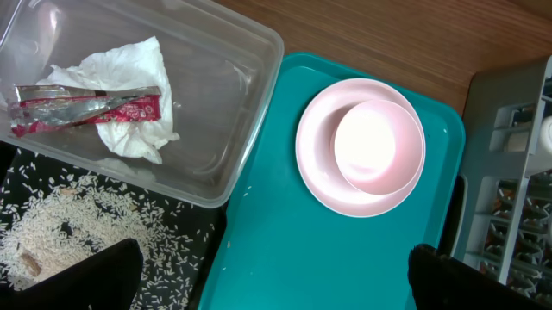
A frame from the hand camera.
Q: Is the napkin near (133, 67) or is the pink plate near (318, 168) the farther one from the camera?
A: The pink plate.
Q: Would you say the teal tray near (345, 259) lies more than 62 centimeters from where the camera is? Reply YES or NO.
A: NO.
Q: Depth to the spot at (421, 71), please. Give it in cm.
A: 41.8 centimeters.
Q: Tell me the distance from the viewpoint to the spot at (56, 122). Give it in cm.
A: 24.7 centimeters.
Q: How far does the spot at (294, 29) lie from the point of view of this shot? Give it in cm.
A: 38.8 centimeters.
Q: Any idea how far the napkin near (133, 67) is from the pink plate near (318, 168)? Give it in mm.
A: 259 millimeters.
